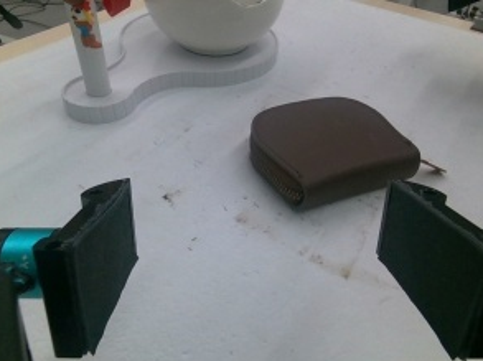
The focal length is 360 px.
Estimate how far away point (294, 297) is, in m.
0.188
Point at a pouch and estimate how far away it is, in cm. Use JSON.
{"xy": [328, 150], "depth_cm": 23.6}
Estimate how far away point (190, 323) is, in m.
0.174
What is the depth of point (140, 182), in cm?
24.2
